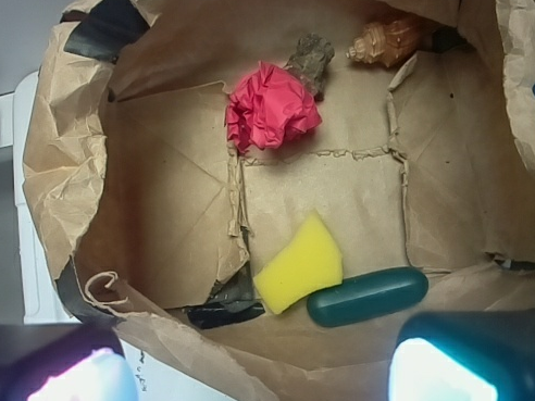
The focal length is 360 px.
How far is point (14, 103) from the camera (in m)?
0.275
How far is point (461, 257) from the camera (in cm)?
22.1
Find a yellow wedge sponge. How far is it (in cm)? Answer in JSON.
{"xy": [298, 267], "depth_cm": 21.1}
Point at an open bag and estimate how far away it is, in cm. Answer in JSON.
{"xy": [69, 170], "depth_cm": 15.9}
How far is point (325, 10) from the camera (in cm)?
23.2
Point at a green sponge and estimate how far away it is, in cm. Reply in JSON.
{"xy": [368, 295], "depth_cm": 21.3}
